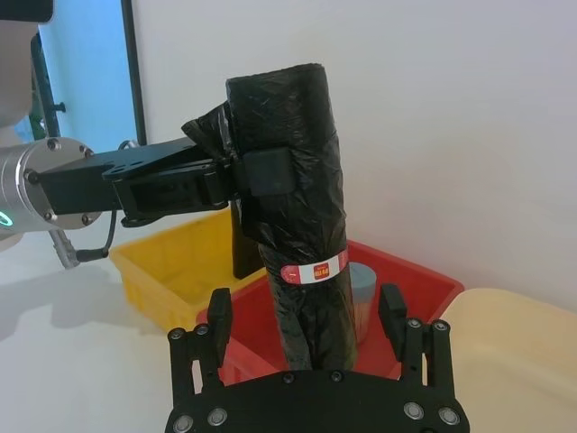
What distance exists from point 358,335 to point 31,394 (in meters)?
0.331

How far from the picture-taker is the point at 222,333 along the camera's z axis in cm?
14.5

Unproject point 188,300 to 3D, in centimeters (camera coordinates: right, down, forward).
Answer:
(-13.2, 10.9, 46.0)

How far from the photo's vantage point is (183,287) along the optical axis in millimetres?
485

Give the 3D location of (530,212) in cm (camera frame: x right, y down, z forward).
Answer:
(26.3, -0.5, 38.4)

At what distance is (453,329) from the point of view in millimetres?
371

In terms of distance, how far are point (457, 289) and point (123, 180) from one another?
0.359 m

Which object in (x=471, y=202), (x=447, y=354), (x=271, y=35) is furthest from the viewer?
(x=271, y=35)

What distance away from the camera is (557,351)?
353mm

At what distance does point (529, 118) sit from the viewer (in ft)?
1.176

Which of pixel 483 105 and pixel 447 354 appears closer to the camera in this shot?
pixel 447 354

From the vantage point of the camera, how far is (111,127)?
1.127 meters

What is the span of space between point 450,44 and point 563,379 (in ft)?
1.208

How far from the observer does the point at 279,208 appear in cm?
15.8

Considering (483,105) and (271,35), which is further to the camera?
(271,35)

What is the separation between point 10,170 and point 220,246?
37.4cm

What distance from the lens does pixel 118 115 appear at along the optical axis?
1.066 m

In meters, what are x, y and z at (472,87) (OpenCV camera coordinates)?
(0.200, -0.141, 0.385)

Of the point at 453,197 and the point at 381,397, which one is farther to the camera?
the point at 453,197

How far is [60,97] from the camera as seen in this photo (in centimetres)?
134.0

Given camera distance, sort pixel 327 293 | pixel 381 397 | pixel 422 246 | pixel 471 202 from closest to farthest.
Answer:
pixel 381 397
pixel 327 293
pixel 471 202
pixel 422 246

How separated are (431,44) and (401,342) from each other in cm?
37.4

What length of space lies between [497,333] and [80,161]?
1.384ft
